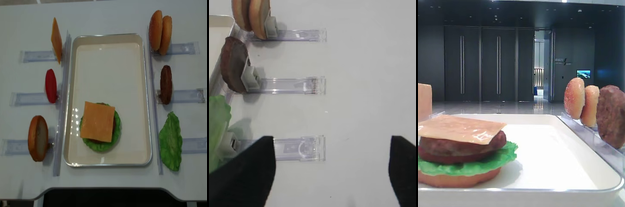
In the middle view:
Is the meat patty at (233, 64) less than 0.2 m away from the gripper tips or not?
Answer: Nope.
